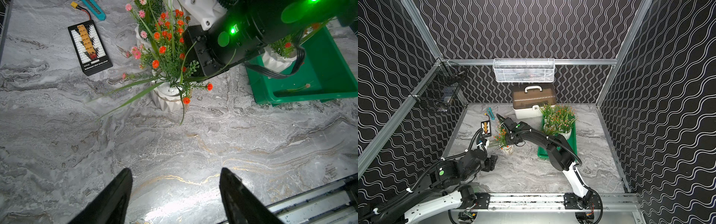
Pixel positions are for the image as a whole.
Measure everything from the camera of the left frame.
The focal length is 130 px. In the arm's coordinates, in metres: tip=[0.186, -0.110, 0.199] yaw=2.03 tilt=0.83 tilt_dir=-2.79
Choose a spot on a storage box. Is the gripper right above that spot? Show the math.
Storage box: at (290, 98)
Going straight down, the gripper lands at: (166, 163)
Gap right in the image ~ 0.268 m
Gap up in the image ~ 0.124 m
Image right, in the arm's axes = (cos(yaw), sin(yaw)) = (cos(2.03), sin(2.03)) = (-0.443, 0.896)
Image up, in the arm's axes = (-sin(yaw), cos(yaw)) = (-0.896, -0.443)
Move = gap right * image right + gap up * image up = 0.268 * (-0.443, 0.896) + 0.124 * (-0.896, -0.443) = (-0.230, 0.185) m
Target = tip + move = (0.186, -0.110) + (-0.230, 0.185) = (-0.044, 0.075) m
Length of the move = sqrt((-0.230)**2 + 0.185**2) = 0.295 m
Lined up (within 0.02 m)? 0.295 >= 0.02, so no
